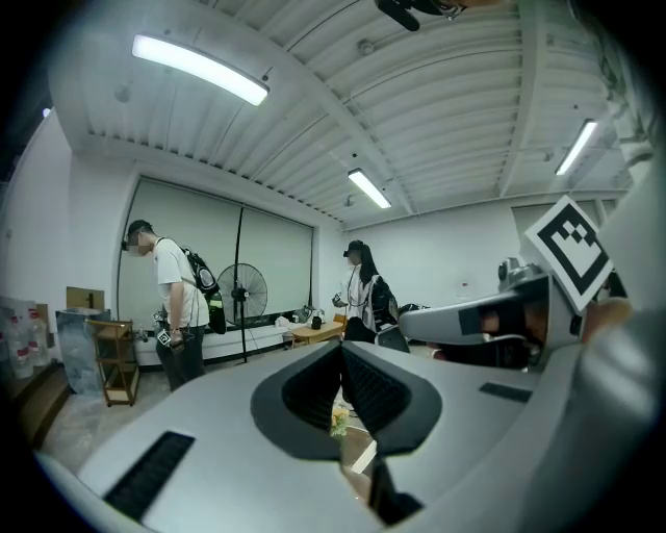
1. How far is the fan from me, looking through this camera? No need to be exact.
1.8 metres
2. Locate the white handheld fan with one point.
can't see any white handheld fan
